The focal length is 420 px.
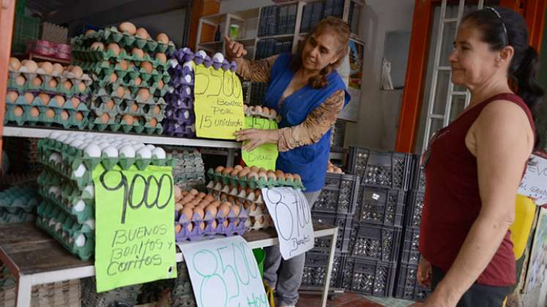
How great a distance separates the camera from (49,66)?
1.42 metres

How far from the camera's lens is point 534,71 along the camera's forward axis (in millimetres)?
1126

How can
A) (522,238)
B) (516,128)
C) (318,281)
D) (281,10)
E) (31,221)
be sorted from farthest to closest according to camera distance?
(281,10)
(318,281)
(522,238)
(31,221)
(516,128)

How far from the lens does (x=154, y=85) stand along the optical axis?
5.26 feet

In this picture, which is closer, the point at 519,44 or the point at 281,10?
the point at 519,44

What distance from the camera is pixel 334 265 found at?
11.0 ft

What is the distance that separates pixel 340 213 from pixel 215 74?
6.02 feet

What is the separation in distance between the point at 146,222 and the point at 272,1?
4.87 metres

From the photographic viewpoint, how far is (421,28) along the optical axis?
12.1ft

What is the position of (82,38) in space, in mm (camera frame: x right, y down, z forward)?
(-720, -434, 1575)

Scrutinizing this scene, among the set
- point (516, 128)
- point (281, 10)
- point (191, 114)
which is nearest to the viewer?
point (516, 128)

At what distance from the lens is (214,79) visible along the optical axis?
5.78 ft

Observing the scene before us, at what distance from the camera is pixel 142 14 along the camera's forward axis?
9.27 m

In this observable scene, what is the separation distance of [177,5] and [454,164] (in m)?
7.53

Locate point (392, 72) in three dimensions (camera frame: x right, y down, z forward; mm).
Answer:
(1259, -854, 4414)

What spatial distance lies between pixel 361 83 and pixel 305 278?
7.82ft

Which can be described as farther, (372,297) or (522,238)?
(372,297)

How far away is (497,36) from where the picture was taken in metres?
1.03

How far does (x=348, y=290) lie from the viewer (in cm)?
341

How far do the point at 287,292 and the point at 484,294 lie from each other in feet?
3.87

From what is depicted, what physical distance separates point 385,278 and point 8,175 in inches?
109

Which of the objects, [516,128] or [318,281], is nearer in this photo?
[516,128]

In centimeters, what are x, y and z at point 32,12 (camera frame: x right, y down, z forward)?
(-763, -449, 1324)
